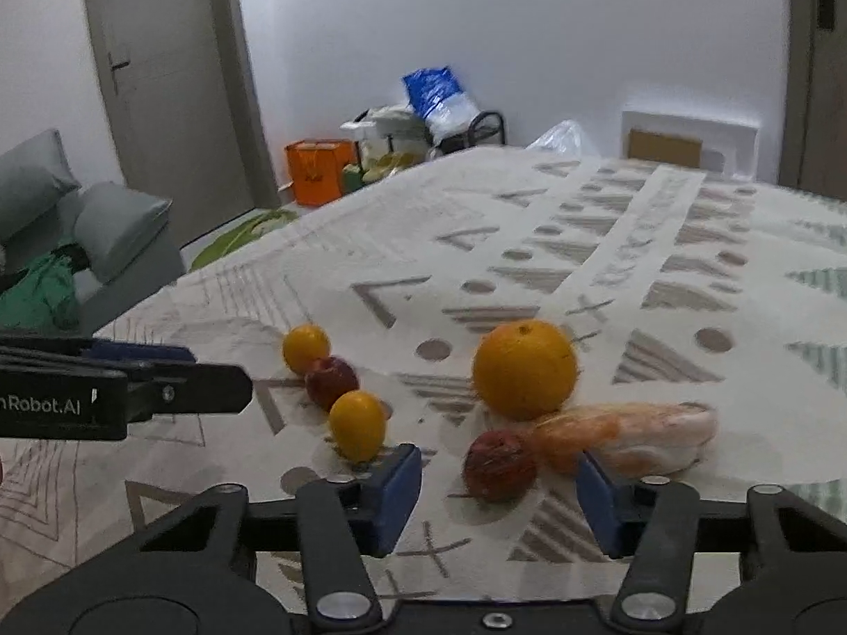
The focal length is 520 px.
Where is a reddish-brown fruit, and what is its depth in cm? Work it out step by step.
Location: (500, 467)
Opposite edges: (464, 465), (535, 465)
Apparent size = 535 - 464 = 71 px
Real size ≈ 2.5 cm
Depth = focal length × real size / apparent size = 520 × 2.5 / 71 = 18.3 cm
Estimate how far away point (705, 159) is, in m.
1.490
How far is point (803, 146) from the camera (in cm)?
130.4
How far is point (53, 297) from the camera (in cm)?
113.6
